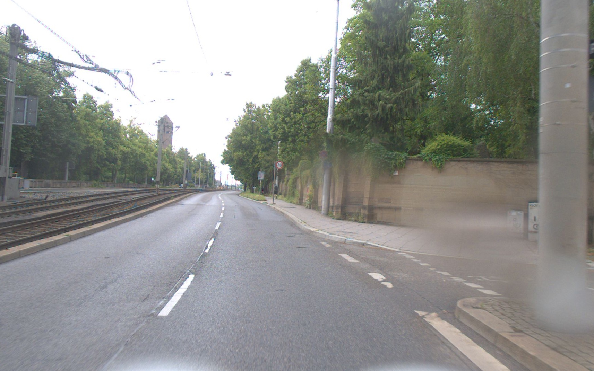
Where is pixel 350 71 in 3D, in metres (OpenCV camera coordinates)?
(3.38, -6.95, 35.71)

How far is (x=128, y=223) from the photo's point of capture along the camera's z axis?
1894cm

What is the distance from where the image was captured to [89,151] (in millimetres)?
79060

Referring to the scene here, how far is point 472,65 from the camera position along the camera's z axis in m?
22.1

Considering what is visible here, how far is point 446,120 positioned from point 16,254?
25426 mm

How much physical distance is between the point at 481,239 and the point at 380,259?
8778 mm

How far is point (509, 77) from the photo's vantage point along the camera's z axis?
2146cm

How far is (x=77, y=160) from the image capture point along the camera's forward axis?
77738 millimetres

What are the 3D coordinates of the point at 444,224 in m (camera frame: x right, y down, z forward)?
(5.97, 1.50, 22.77)

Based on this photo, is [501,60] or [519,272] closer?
[519,272]

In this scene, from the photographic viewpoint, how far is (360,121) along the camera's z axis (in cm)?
2609

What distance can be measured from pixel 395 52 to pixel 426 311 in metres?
21.0

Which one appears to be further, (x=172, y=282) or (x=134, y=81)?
(x=134, y=81)

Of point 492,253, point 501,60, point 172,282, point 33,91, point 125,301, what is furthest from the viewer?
point 33,91

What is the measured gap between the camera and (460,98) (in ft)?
85.1

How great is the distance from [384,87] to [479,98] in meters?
5.33

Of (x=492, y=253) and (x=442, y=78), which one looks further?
(x=442, y=78)

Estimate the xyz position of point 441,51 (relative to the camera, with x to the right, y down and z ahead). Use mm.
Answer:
(6649, -5916, 25779)

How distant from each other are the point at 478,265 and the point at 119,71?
721 inches

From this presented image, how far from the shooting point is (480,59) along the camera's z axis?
2187 centimetres

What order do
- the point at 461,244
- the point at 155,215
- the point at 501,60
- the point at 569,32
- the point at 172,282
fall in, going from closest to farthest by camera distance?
1. the point at 569,32
2. the point at 172,282
3. the point at 461,244
4. the point at 501,60
5. the point at 155,215

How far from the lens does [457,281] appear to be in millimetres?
9375

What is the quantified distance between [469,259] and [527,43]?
34.9ft
